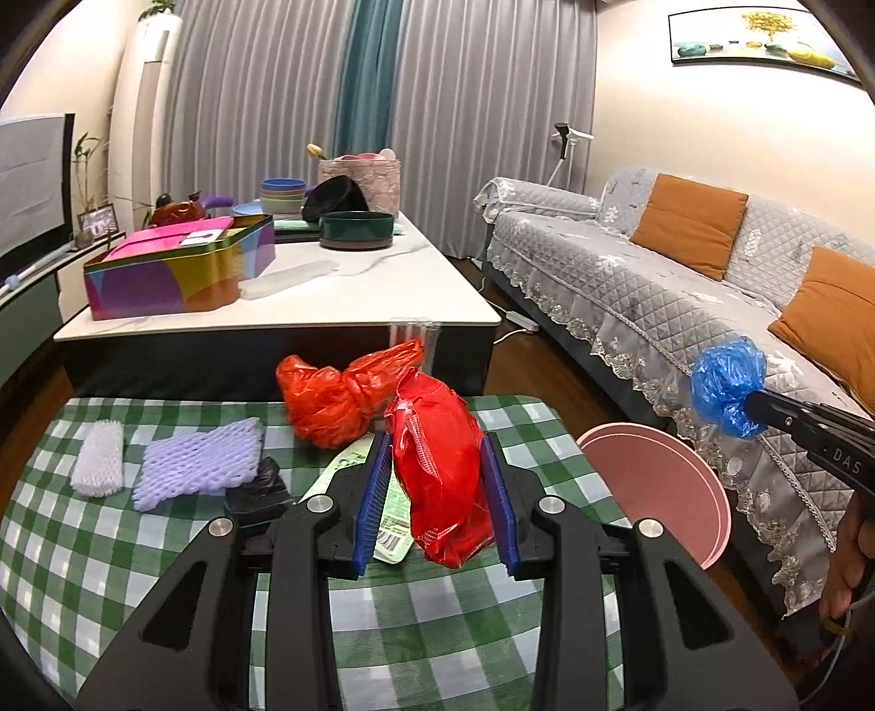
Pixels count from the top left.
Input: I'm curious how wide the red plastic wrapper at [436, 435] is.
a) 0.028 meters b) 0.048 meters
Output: a
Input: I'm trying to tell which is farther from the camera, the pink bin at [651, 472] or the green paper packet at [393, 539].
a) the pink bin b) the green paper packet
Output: a
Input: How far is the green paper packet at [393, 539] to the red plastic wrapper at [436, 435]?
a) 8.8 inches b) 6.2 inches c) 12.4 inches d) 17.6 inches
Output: b
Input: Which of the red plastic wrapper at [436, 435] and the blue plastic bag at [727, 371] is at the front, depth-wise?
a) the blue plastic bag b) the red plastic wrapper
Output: b
